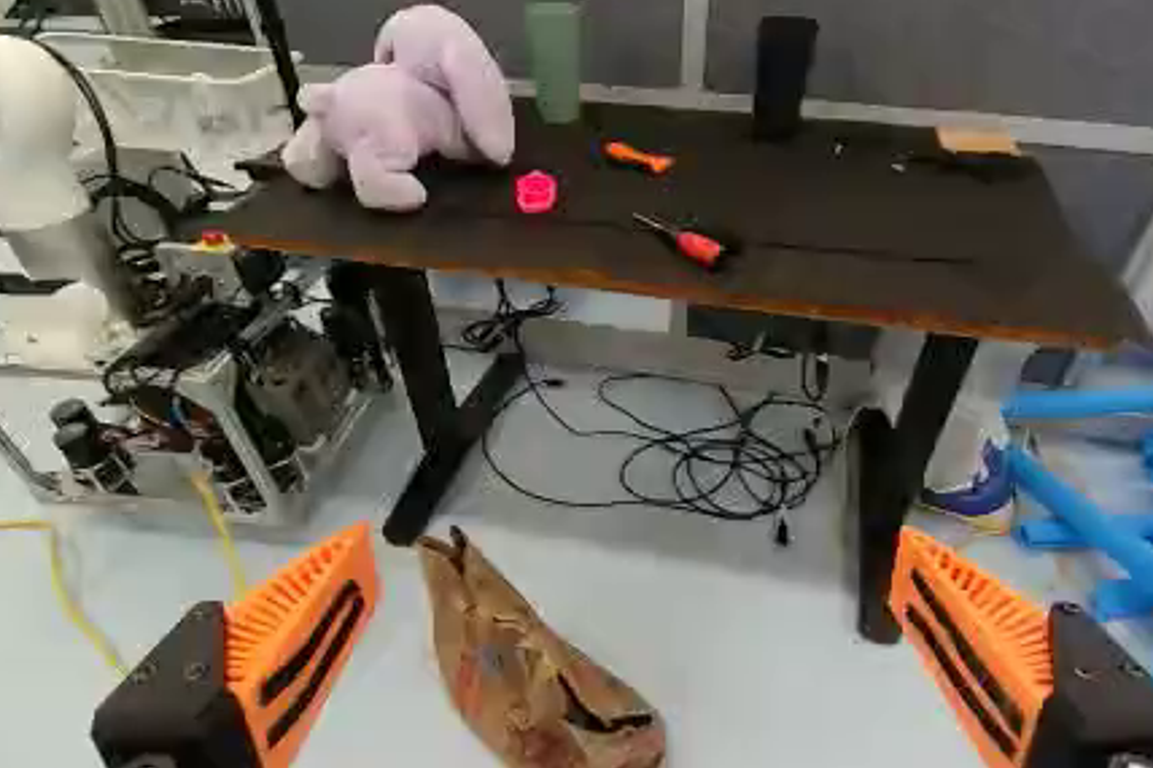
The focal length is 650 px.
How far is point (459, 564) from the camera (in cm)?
80.9
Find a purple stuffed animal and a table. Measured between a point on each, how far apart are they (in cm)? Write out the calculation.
Purple stuffed animal: at (400, 117), depth ≈ 78.3 cm
Table: at (882, 251), depth ≈ 75.4 cm
Difference in the image plane ≈ 60.1 cm
Depth difference = 78.3 − 75.4 = 2.9 cm
Total distance = √(difference in the image plane² + depth difference²) = √(60.1² + 2.9²) = 60.2 cm
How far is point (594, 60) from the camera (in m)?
1.172
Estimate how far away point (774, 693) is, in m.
1.001
